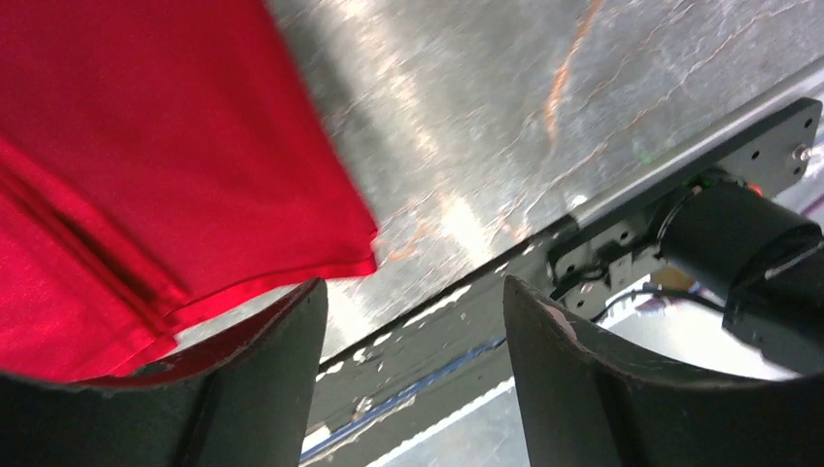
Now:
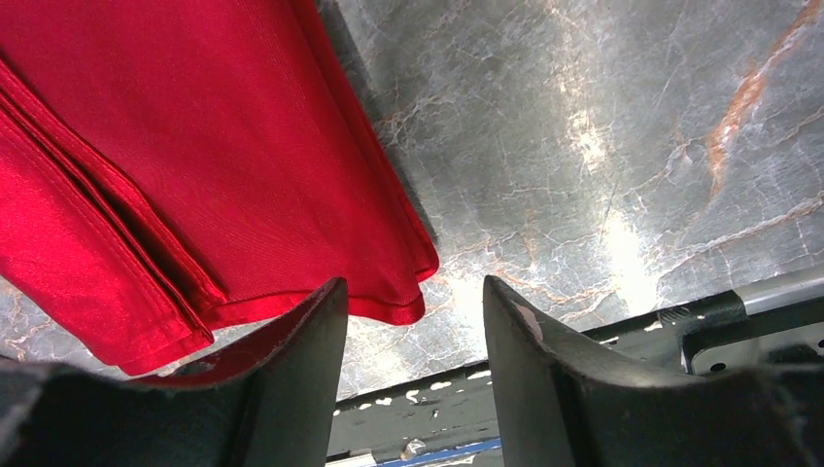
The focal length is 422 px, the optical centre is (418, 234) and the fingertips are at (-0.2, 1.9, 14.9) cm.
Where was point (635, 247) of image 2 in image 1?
[510, 191]
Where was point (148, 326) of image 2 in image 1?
[104, 343]
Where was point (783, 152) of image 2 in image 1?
[583, 114]
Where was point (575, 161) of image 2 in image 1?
[467, 132]
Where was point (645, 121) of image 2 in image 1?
[507, 100]
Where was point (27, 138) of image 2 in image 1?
out of view
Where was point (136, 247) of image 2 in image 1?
[93, 264]
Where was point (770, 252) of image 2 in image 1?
[586, 182]
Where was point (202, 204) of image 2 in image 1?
[165, 210]
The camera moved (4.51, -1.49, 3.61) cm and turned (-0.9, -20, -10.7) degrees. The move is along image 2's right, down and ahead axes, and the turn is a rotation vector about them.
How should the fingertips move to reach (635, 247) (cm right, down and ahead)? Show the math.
Same point in image 1: (510, 191)
Lens distortion: small
With the camera's turn undone = (510, 191) rotated by (0.9, 20, 10.7) degrees = (693, 213)
Disparity in x = 693 - 635 = 58 px
Pixels from centre = 693 - 418 = 275 px
Depth = (focal length × move right - pixels from centre × move ahead) / disparity = (422 × 4.51 - 275 × 3.61) / 58 = (1903.22 - 992.75) / 58 = 910.47 / 58 = 15.7 cm
Right of the camera = (x - centre x) × depth / focal length = (635 - 418) × 15.7 / 422 = 8.1 cm
Down from the camera = (y - centre y) × depth / focal length = (247 - 234) × 15.7 / 422 = 0.5 cm
From the fingertips = (right, down, depth) - fingertips = (8.1, 0.5, 15.7) - (-0.2, 1.9, 14.9) = (8.3, -1.4, 0.8) cm
Between the fingers? no
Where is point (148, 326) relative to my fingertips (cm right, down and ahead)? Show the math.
Same point in image 1: (104, 343)
Lens distortion: small
With the camera's turn undone = (104, 343) rotated by (0.9, 20, 10.7) degrees = (281, 281)
Disparity in x = 281 - 148 = 133 px
Pixels from centre = 281 - 418 = -137 px
Depth = (focal length × move right - pixels from centre × move ahead) / disparity = (422 × 4.51 - (-137) × 3.61) / 133 = (1903.22 - (-494.57)) / 133 = 2397.79 / 133 = 18.0 cm
Right of the camera ≈ -11.7 cm
Down from the camera ≈ 3.9 cm
From the fingertips = (right, down, depth) - fingertips = (-11.7, 3.9, 18.0) - (-0.2, 1.9, 14.9) = (-11.5, 2.0, 3.1) cm
Between the fingers? no
